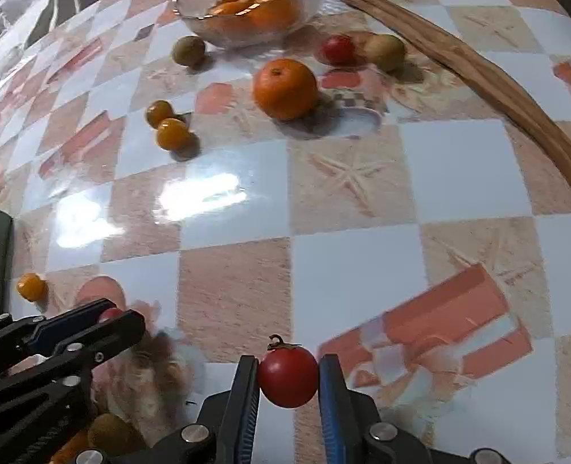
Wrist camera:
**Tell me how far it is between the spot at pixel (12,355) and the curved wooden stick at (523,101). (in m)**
0.319 m.

